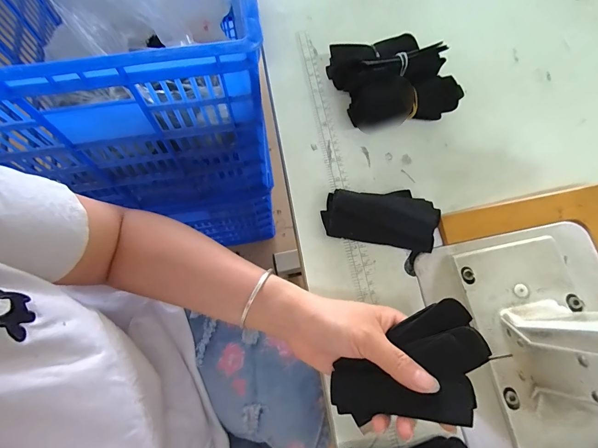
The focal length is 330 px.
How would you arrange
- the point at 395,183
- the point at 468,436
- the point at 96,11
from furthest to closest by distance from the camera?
the point at 96,11 > the point at 395,183 > the point at 468,436

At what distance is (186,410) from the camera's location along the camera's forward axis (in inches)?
14.29

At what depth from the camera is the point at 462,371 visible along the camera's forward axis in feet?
0.811

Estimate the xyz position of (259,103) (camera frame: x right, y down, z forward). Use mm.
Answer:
(-62, -185, 506)

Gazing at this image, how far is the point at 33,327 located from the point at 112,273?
0.462 feet

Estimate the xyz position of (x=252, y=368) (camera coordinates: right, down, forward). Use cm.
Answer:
(-5.9, 18.3, 41.5)

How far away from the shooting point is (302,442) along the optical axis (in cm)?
39.6

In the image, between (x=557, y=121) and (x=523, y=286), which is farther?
(x=557, y=121)

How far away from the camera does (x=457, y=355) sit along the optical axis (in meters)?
0.250

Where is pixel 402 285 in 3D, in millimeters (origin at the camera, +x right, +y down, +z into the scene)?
(109, 65, 345)

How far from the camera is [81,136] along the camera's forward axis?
49.5cm

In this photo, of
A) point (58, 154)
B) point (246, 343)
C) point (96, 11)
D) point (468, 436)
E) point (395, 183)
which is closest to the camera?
point (468, 436)

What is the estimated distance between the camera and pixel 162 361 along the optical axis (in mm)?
367

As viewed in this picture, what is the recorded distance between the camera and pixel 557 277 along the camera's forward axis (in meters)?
0.322

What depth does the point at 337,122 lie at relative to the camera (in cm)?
40.8

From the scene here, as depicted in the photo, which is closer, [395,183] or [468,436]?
[468,436]

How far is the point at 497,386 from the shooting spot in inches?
11.87

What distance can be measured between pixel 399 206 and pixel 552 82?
0.292 metres

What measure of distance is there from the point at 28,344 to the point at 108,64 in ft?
1.028

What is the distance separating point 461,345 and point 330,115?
29.1 centimetres

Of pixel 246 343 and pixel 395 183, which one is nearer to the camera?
pixel 395 183

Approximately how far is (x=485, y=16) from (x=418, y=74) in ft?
0.594

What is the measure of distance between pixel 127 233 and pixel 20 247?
5.07 inches
